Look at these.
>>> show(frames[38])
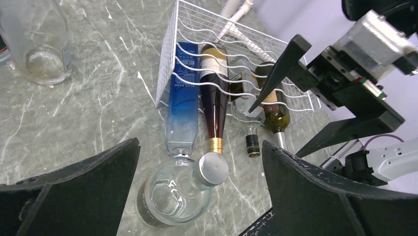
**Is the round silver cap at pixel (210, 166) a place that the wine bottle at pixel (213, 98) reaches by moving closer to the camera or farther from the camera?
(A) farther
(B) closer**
(B)

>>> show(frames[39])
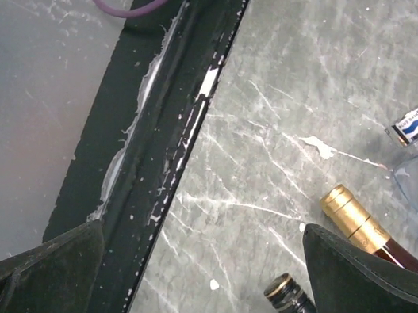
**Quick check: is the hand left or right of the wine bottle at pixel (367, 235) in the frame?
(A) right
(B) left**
(B)

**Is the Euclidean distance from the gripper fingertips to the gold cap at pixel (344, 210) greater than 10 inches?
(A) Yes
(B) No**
(B)

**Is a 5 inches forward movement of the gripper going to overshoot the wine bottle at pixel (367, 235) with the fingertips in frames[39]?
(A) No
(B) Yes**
(B)

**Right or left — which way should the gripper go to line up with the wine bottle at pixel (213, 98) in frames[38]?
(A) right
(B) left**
(A)

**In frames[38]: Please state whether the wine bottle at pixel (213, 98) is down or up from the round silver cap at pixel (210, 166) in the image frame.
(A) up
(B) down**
(A)

